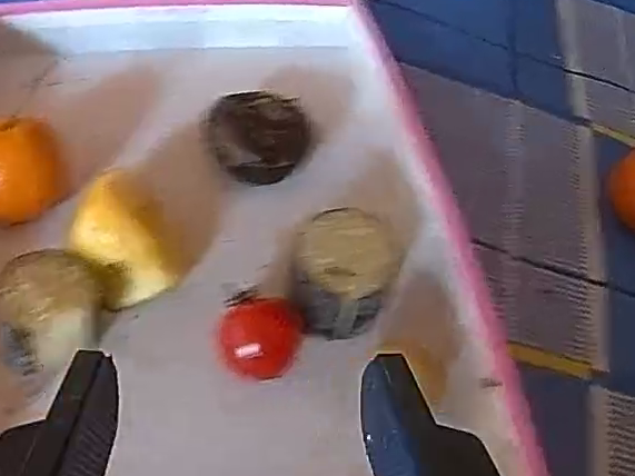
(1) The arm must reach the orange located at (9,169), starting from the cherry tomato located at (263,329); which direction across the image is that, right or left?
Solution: Left.
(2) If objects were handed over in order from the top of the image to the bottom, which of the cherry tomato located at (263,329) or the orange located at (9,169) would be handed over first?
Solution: The orange.
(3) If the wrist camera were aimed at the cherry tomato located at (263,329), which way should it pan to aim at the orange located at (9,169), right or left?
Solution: Left.
